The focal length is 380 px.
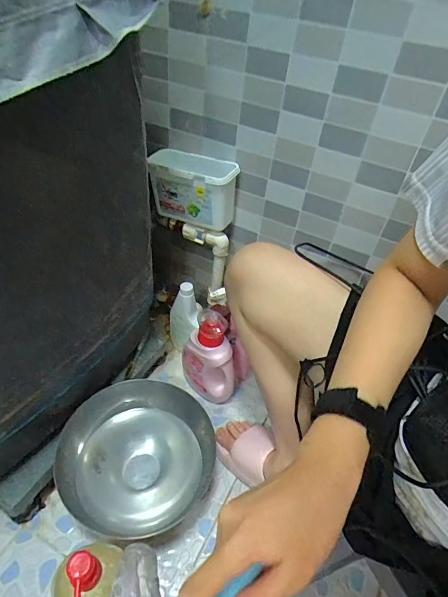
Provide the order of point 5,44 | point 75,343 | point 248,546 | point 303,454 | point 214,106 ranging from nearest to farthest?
1. point 248,546
2. point 303,454
3. point 5,44
4. point 75,343
5. point 214,106

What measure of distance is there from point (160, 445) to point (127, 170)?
539mm

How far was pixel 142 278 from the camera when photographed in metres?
0.739

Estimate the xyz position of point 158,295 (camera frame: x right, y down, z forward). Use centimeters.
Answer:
(-17.2, -0.8, 98.1)

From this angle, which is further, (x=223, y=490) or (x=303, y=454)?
(x=223, y=490)

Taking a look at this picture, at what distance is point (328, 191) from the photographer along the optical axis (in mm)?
674

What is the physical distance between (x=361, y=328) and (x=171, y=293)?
27.47 inches

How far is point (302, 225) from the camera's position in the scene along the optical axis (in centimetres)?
74.2

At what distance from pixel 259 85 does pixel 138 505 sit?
2.484 feet

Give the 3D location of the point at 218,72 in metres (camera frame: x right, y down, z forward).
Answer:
(-0.010, -0.423, 0.704)

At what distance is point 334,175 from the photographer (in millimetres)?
654

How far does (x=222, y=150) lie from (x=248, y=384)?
52.6cm

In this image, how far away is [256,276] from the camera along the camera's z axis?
579 mm

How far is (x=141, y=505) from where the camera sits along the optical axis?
25.76 inches

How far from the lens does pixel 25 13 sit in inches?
12.39

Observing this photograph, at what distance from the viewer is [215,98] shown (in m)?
0.718

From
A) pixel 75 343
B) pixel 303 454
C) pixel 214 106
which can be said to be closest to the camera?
pixel 303 454

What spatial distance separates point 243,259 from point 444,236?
30.3cm

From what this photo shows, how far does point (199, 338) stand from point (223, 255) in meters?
0.184

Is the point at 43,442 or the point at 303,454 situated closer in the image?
the point at 303,454

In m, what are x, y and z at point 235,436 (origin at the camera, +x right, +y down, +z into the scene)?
(0.024, 0.288, 0.785)

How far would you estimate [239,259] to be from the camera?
58.0 cm

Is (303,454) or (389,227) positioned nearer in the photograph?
(303,454)
